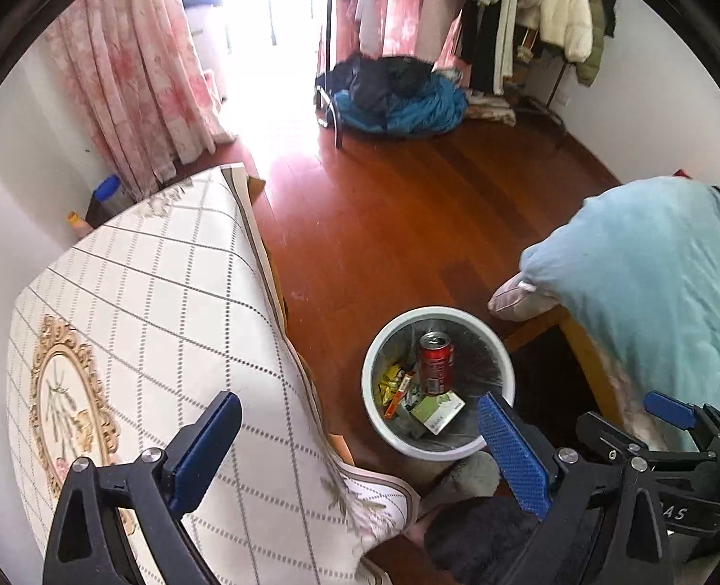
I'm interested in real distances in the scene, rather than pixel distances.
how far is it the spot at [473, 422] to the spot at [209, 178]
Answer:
around 60.3 cm
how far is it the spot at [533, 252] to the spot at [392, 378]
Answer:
around 37.2 cm
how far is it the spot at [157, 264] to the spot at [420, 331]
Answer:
around 43.4 cm
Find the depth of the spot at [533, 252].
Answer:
around 37.8 cm
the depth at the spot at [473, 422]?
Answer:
around 45.8 cm
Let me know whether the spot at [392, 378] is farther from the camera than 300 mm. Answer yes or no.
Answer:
yes
